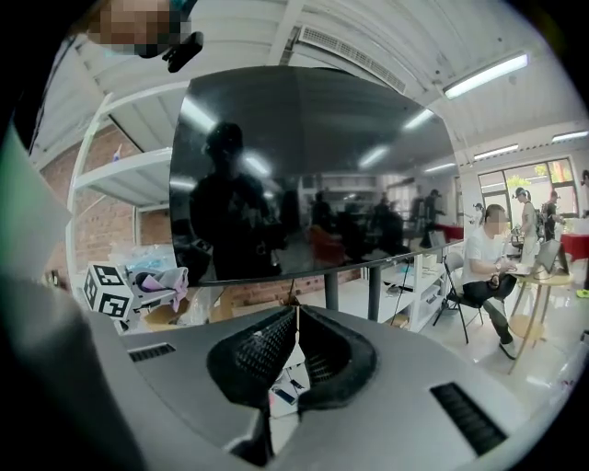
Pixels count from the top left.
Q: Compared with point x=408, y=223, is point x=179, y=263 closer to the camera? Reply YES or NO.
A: YES
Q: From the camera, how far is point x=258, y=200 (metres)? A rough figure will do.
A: 0.34 metres
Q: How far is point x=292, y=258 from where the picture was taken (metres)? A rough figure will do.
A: 0.36 metres
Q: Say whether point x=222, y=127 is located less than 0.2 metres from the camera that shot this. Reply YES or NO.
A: NO
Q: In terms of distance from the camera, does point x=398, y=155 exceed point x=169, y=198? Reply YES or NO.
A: YES
